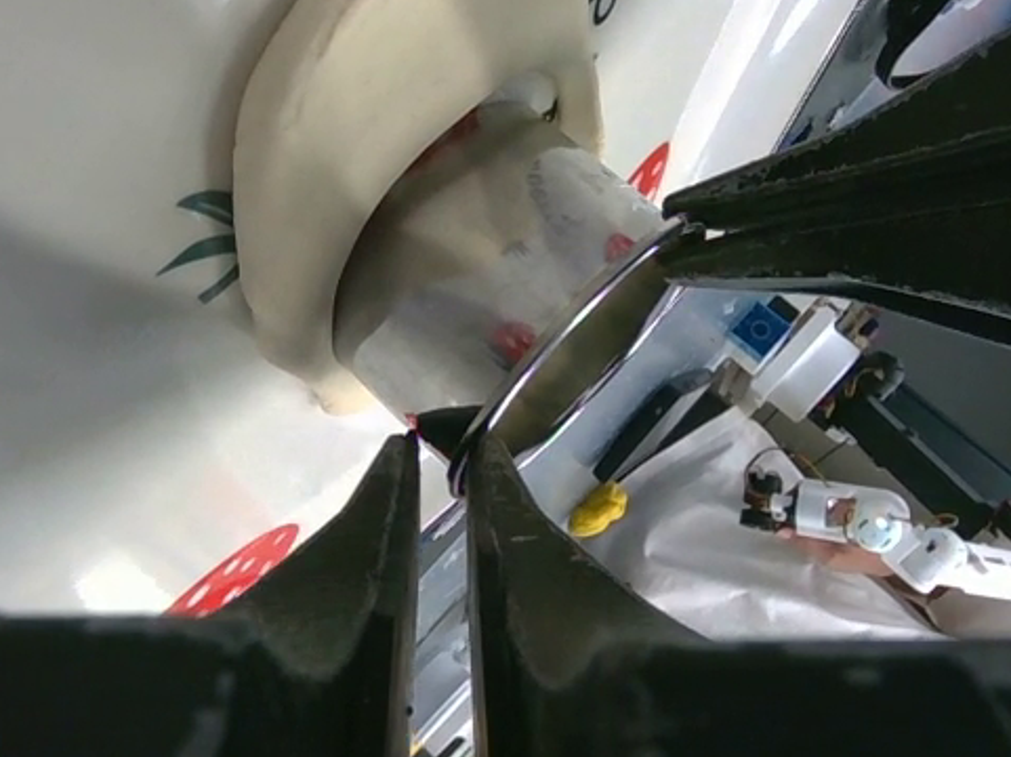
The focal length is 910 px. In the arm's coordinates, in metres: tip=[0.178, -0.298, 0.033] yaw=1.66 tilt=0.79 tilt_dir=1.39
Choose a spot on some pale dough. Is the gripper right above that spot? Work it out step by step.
Pale dough: at (442, 9)
Where the gripper would land: (353, 362)
Error right in the image ~ 0.020 m
Error up in the image ~ 0.065 m
Image right, in the arm's axes = (cos(yaw), sin(yaw)) = (cos(1.66), sin(1.66)) = (-0.089, 0.996)
Image up, in the arm's axes = (-sin(yaw), cos(yaw)) = (-0.996, -0.089)
Move = error right * image right + error up * image up = 0.020 * (-0.089, 0.996) + 0.065 * (-0.996, -0.089) = (-0.067, 0.014) m
New position = tip + move = (0.178, -0.298) + (-0.067, 0.014) = (0.111, -0.284) m
Distance to move = sqrt((-0.067)**2 + 0.014**2) = 0.068 m
Lined up (within 0.02 m)? 0.068 >= 0.02, so no
